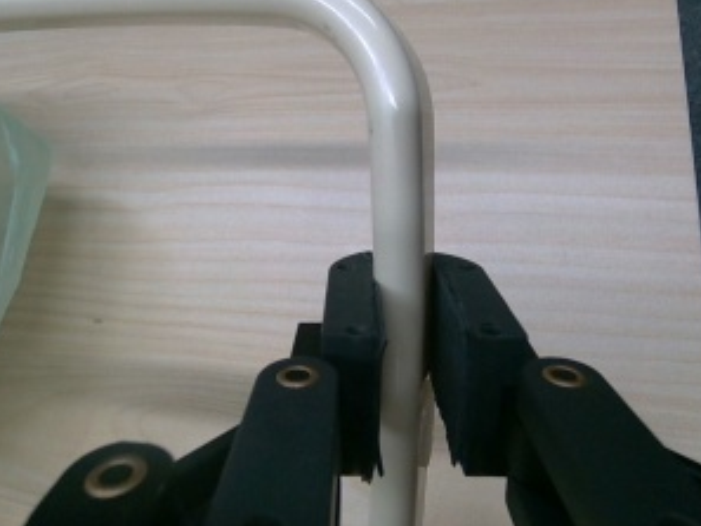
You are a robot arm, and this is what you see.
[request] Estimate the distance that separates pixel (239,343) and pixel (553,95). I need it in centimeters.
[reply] 17.5 cm
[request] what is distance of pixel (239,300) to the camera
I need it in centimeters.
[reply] 22.4 cm
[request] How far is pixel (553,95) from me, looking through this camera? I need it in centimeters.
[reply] 22.7 cm
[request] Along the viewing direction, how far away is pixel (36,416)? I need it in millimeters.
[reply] 226 mm
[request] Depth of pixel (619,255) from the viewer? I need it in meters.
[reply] 0.195 m
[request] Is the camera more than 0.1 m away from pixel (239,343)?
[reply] yep
